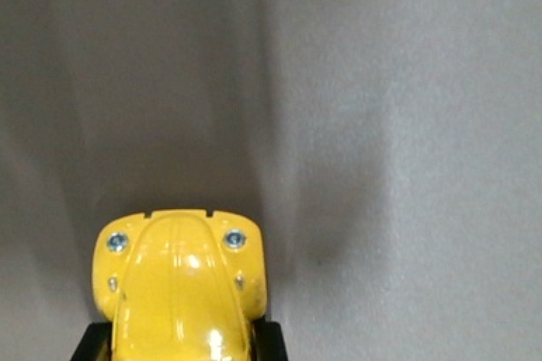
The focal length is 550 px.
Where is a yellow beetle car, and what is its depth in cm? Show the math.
Position in the image: (179, 274)
Edges: (111, 346), (252, 346)
Size in the image = 252 - 111 = 141 px
Real size ≈ 3.5 cm
Distance = focal length · real size / size in the image = 550 · 3.5 / 141 = 13.7 cm
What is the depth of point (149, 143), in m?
0.15
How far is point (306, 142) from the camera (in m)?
0.15
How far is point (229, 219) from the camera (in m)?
0.14
